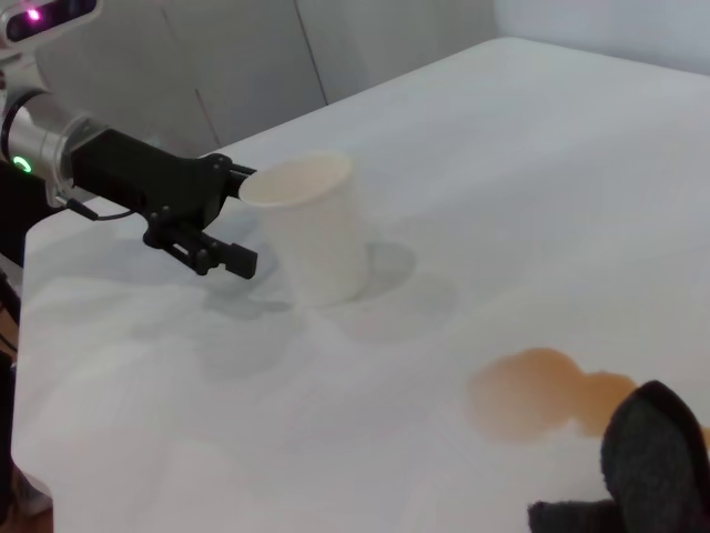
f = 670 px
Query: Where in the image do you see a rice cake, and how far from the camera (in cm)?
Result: not found
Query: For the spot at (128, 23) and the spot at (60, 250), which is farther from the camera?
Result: the spot at (128, 23)
